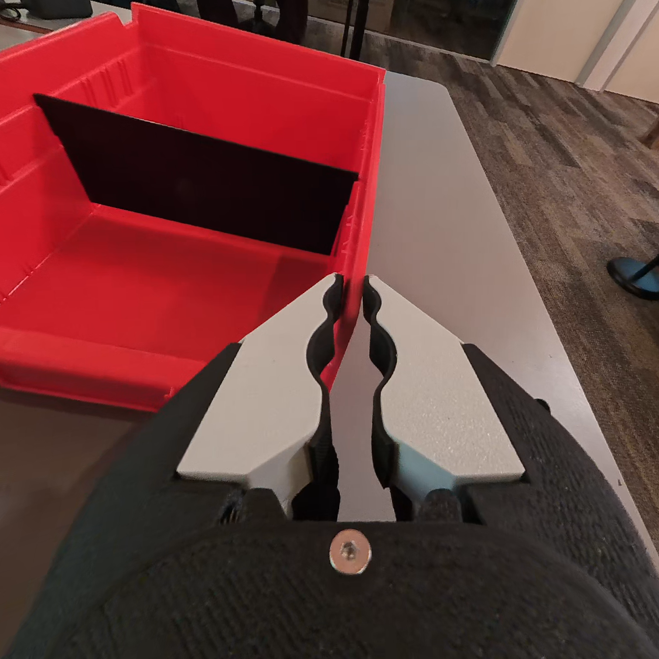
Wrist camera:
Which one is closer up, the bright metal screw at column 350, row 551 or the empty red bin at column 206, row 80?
The bright metal screw.
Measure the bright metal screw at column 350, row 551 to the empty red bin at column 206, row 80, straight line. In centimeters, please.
37.0 cm.
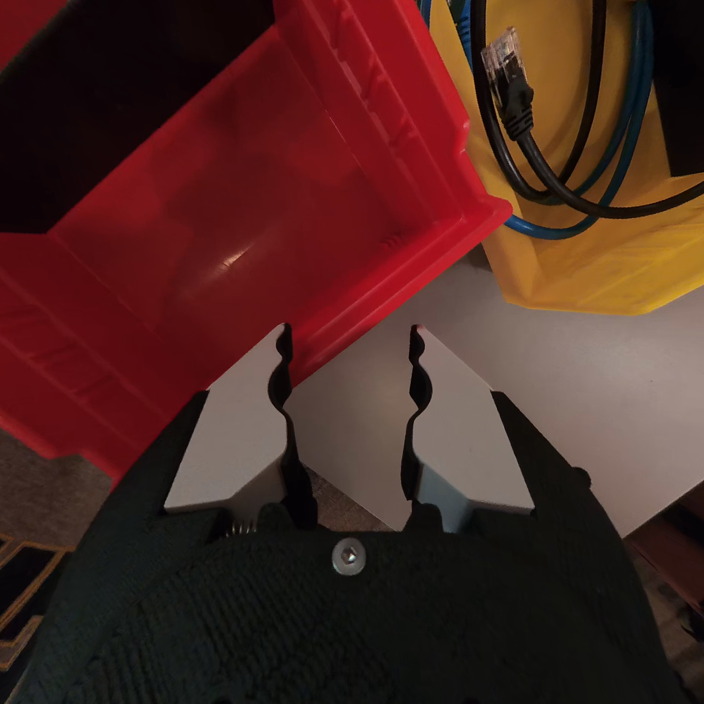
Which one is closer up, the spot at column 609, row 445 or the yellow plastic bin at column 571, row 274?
The yellow plastic bin at column 571, row 274.
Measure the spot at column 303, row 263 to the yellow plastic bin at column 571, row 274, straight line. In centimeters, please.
16.7 cm.
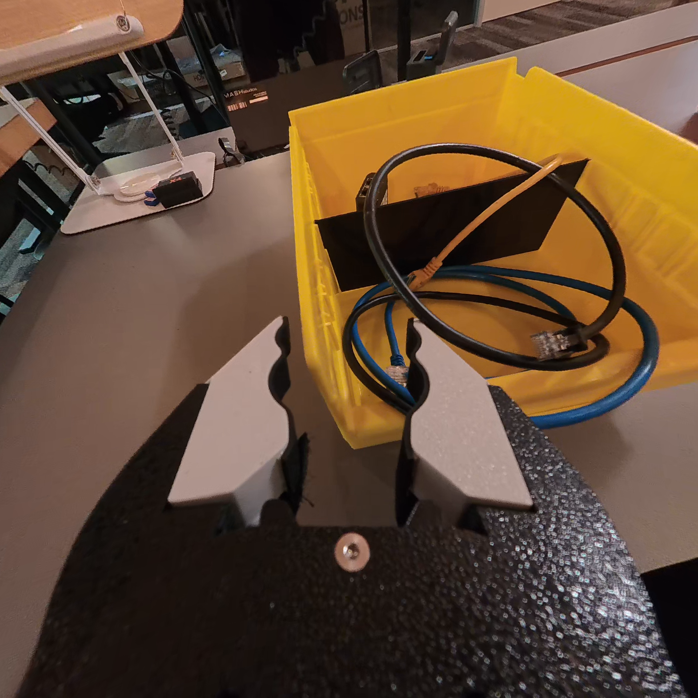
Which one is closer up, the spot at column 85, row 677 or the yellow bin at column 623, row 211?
The spot at column 85, row 677.
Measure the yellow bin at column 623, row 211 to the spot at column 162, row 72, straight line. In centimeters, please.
387.0 cm.
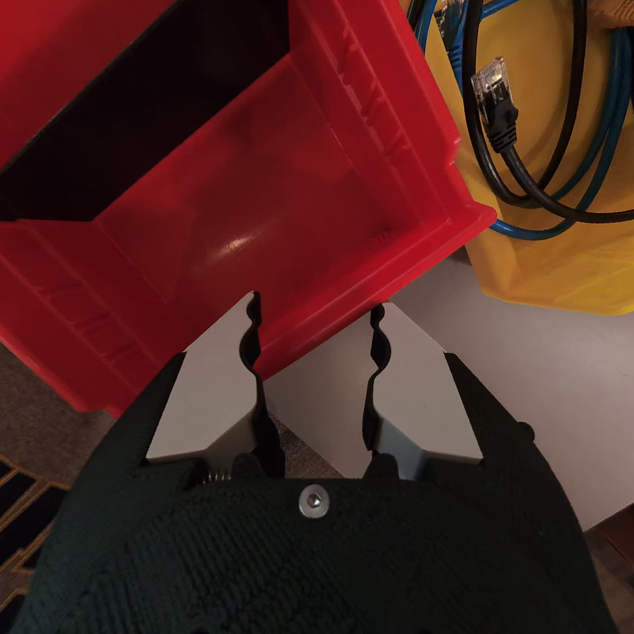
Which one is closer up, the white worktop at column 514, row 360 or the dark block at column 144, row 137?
The dark block.
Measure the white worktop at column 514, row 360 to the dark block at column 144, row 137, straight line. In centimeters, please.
32.7 cm.
